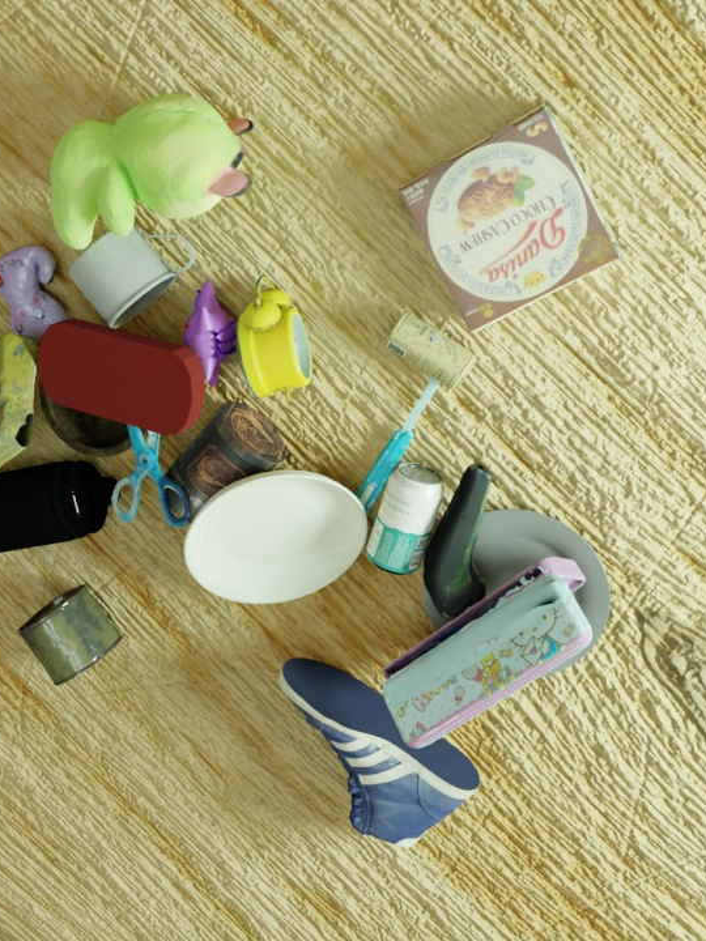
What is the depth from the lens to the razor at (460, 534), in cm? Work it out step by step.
Edges: (465, 470), (459, 614)
Real size across the line of sight ~ 13.7 cm
Apparent size = sqrt((465 - 459)**2 + (614 - 470)**2) = 144 px
Focal length ~ 1200 px
Distance = focal length * real size / apparent size = 1200 * 13.7 / 144 = 114.2 cm
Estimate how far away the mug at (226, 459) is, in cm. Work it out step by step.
Edges: (169, 477), (269, 419)
Real size across the line of sight ~ 11.5 cm
Apparent size = sqrt((269 - 169)**2 + (477 - 419)**2) = 116 px
Distance = focal length * real size / apparent size = 1200 * 11.5 / 116 = 119.0 cm
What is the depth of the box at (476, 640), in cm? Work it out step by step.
Edges: (384, 701), (585, 580)
Real size across the line of sight ~ 22.0 cm
Apparent size = sqrt((585 - 384)**2 + (701 - 580)**2) = 235 px
Distance = focal length * real size / apparent size = 1200 * 22.0 / 235 = 112.3 cm
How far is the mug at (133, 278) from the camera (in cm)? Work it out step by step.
Edges: (94, 309), (183, 236)
Real size across the line of sight ~ 11.0 cm
Apparent size = sqrt((183 - 94)**2 + (309 - 236)**2) = 115 px
Distance = focal length * real size / apparent size = 1200 * 11.0 / 115 = 114.8 cm
